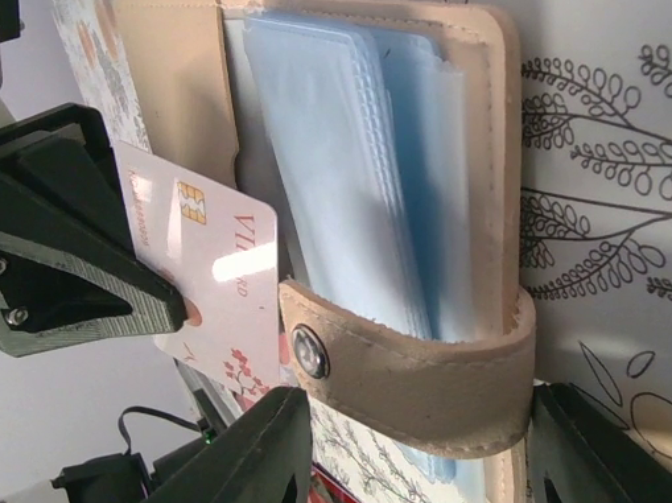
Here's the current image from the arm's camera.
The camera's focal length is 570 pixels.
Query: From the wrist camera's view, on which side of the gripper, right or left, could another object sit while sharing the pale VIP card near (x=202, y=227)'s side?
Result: left
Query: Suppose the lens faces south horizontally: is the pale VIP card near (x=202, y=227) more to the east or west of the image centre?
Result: east
